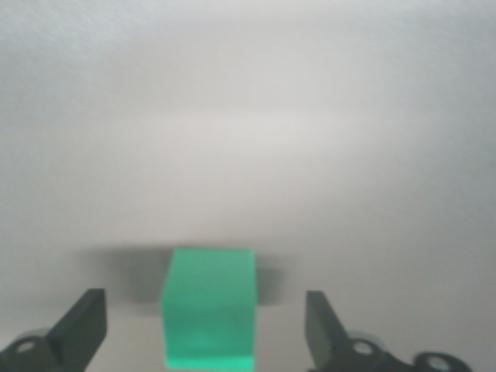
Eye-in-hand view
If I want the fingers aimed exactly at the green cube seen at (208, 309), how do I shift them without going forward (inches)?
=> 0.1 inches right, 0.8 inches up.
